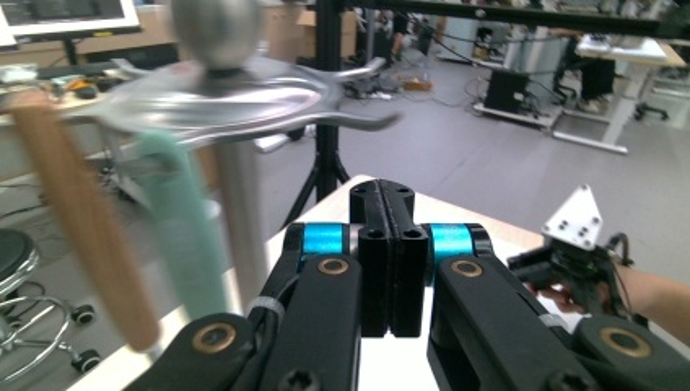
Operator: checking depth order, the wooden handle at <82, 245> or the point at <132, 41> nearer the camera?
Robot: wooden handle at <82, 245>
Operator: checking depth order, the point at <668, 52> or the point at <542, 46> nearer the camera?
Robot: point at <668, 52>
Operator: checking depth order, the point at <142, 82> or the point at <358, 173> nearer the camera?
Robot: point at <142, 82>
